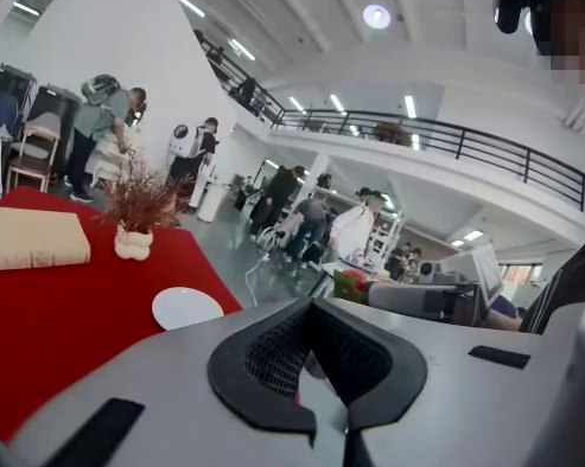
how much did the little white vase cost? can't tell that from a photo
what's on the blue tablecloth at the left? the cloth is actually red; it has a beige book-like block, a vase and a white round plate on it
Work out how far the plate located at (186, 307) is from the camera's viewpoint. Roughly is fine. The plate located at (186, 307) is at a depth of 0.4 m.
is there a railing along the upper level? yes, a dark one
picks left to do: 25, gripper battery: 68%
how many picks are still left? 25 picks
